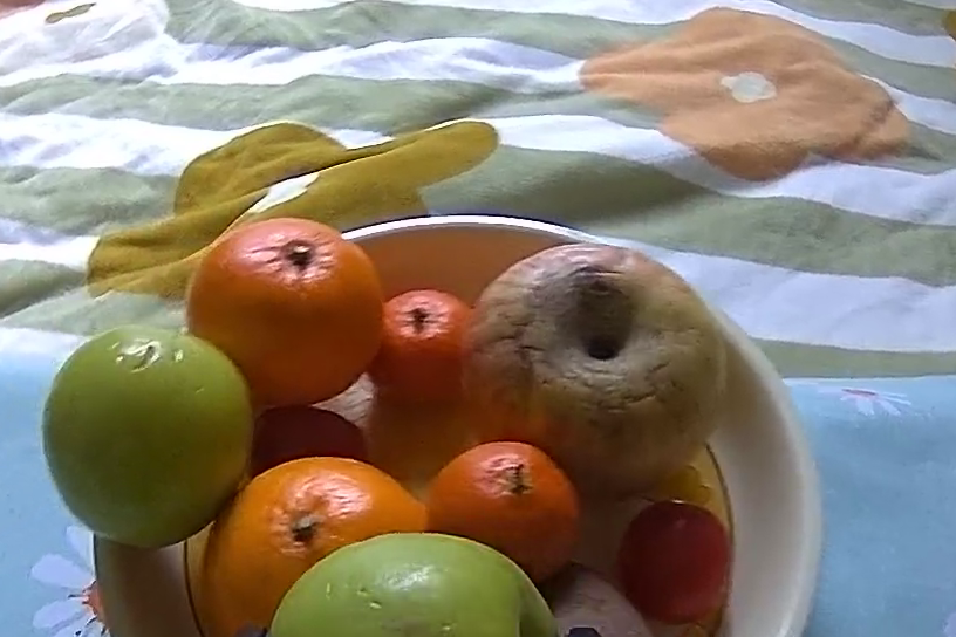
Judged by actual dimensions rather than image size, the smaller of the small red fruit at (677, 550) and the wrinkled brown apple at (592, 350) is the small red fruit.
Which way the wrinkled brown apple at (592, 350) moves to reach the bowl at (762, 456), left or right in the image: right.
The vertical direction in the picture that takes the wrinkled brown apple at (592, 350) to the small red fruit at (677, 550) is down.
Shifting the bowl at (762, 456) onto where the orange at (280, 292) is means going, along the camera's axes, 0.135 m to the left, 0.044 m up and 0.005 m back.
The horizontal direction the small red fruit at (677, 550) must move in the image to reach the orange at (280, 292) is left.
